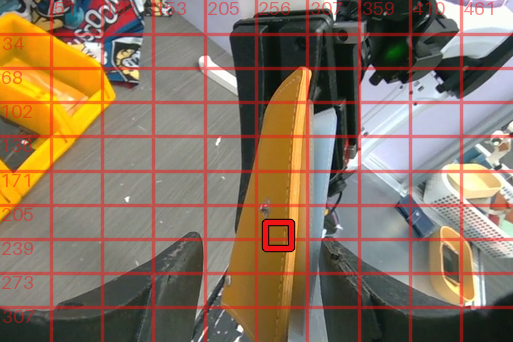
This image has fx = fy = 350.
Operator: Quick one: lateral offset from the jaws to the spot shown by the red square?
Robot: right: 0.7 cm
